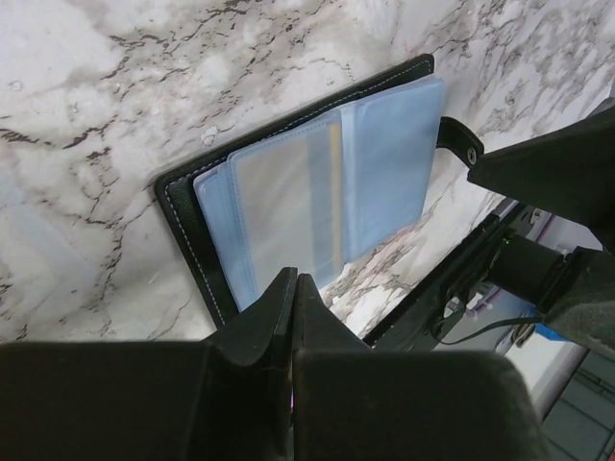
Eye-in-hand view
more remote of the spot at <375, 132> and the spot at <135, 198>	The spot at <375, 132>
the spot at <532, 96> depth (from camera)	32.2 centimetres
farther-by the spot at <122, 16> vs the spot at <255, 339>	2.3 centimetres
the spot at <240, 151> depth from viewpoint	13.9 centimetres
